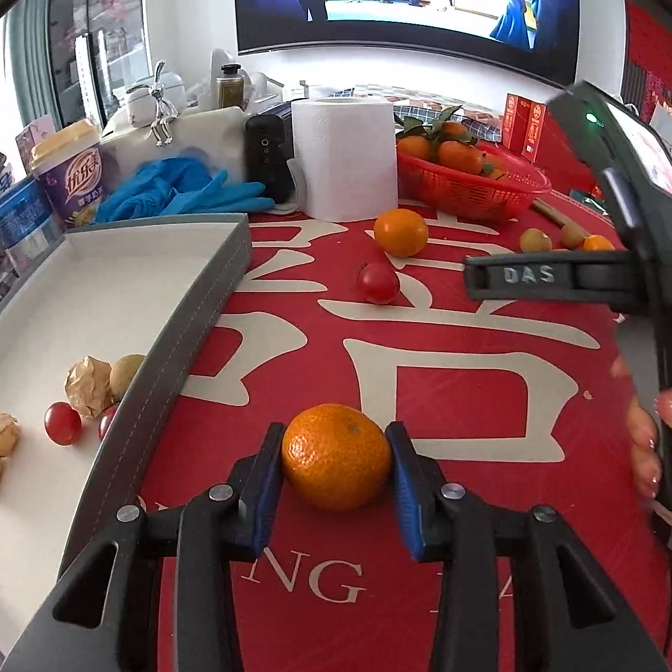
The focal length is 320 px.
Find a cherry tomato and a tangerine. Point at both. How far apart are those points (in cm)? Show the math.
Cherry tomato: pixel (67, 428), depth ≈ 10.8 cm
Tangerine: pixel (335, 451), depth ≈ 9.3 cm
Gap in the image plane ≈ 12.7 cm
Depth gap = 10.8 - 9.3 = 1.5 cm
Distance = √(gap in the image plane² + depth gap²) = √(12.7² + 1.5²) = 12.8 cm
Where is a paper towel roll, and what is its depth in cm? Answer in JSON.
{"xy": [343, 138], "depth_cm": 18.8}
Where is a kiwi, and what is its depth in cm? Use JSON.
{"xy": [533, 241], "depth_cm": 20.2}
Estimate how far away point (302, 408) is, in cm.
13.9
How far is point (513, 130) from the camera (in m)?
1.006
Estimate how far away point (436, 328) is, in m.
0.168
